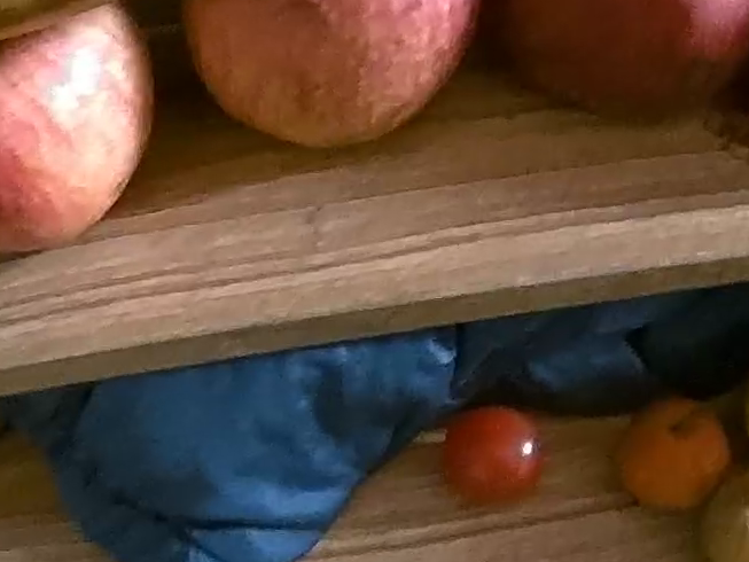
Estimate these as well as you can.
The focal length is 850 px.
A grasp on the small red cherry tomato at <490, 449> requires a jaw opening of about 0.026 m.
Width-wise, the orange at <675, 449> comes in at 0.031 m.
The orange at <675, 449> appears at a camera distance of 0.209 m.
